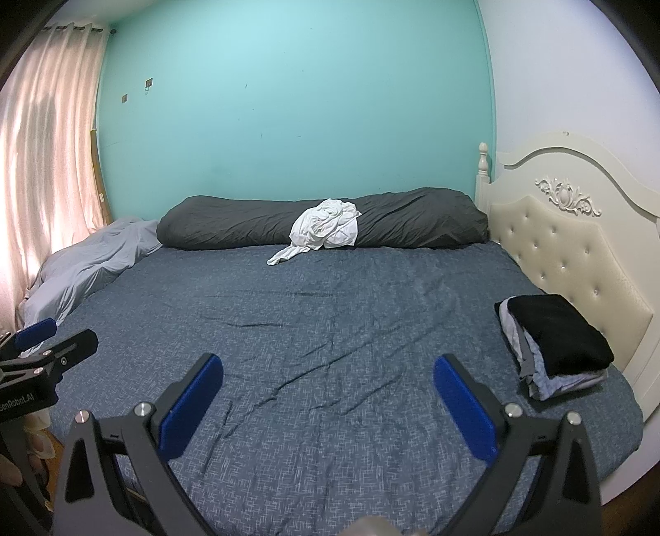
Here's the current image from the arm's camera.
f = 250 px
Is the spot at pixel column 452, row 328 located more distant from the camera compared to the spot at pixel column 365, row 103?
No.
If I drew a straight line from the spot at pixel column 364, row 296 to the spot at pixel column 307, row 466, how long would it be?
0.575 m.
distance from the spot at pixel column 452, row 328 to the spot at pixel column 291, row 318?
0.475 m.
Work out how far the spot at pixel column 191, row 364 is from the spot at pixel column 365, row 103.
1.446 m.
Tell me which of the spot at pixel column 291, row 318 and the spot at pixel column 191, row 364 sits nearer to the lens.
The spot at pixel column 191, row 364.
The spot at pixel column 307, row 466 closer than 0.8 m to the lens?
Yes.
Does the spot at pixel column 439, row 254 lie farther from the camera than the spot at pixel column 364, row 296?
Yes.
